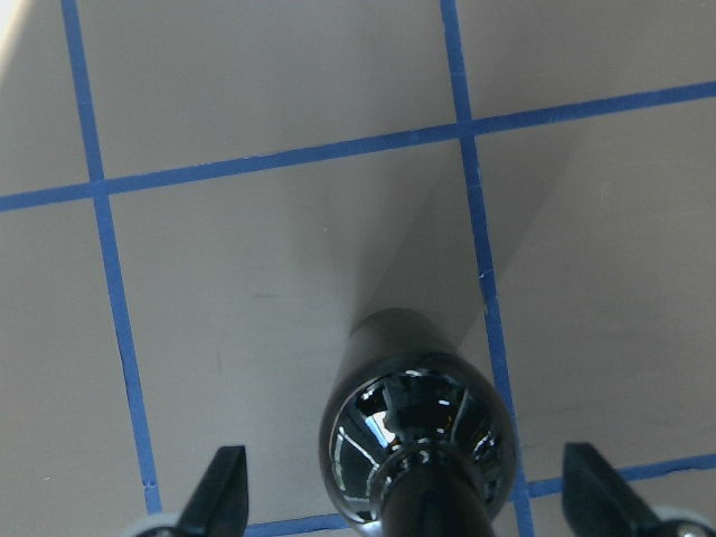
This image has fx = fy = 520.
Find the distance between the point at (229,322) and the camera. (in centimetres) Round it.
about 34 centimetres
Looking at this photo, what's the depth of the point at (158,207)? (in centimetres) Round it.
about 34 centimetres
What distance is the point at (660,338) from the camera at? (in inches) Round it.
about 13 inches
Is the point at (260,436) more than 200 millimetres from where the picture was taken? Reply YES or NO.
YES
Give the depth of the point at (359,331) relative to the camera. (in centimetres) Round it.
about 32 centimetres
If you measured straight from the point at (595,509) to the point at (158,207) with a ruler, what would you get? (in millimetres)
about 301 millimetres
